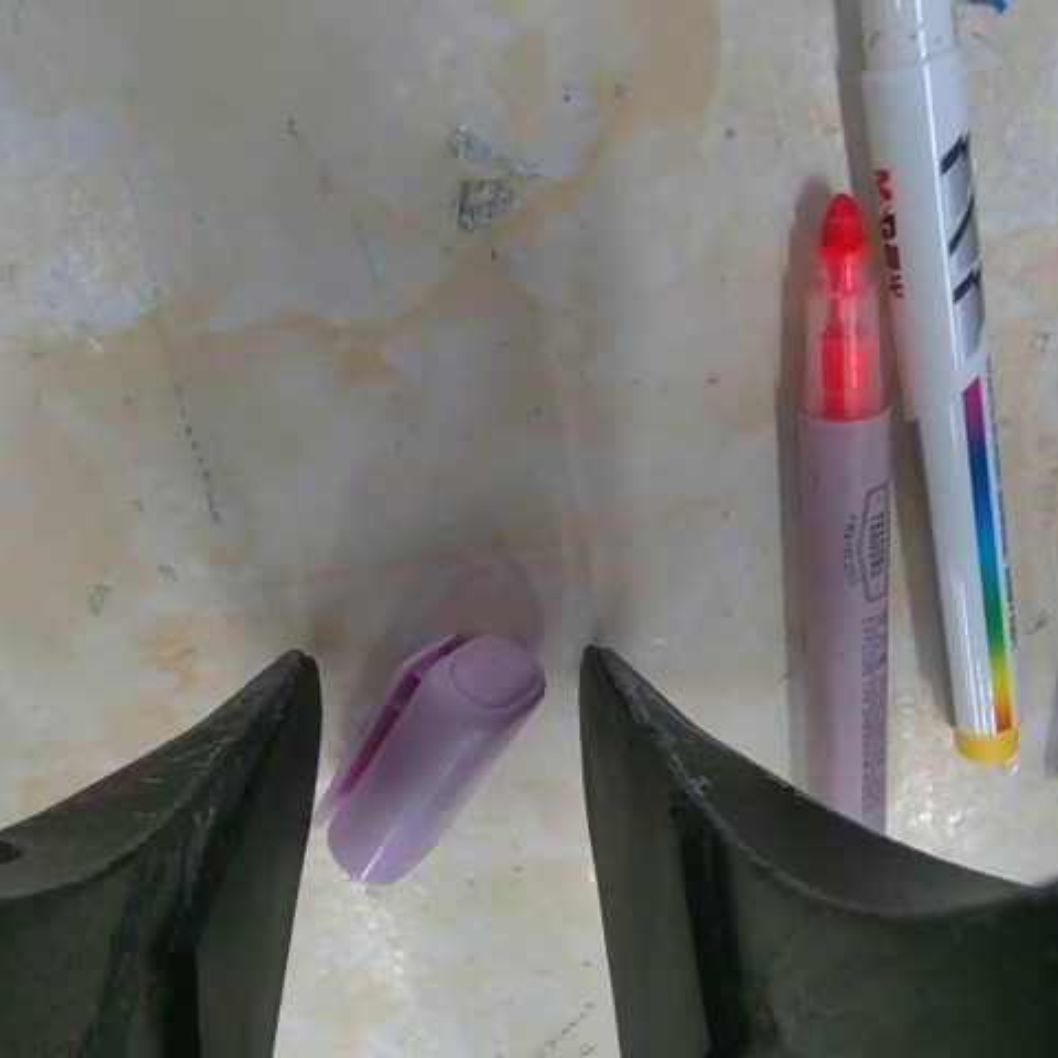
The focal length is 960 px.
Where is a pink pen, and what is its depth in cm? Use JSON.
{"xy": [847, 406], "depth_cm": 11.6}
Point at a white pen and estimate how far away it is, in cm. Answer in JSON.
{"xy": [911, 60], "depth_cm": 9.9}
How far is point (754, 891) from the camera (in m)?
0.063
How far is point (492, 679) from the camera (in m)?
0.135
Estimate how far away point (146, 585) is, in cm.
14.9
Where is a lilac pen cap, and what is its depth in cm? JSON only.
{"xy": [463, 695], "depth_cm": 13.3}
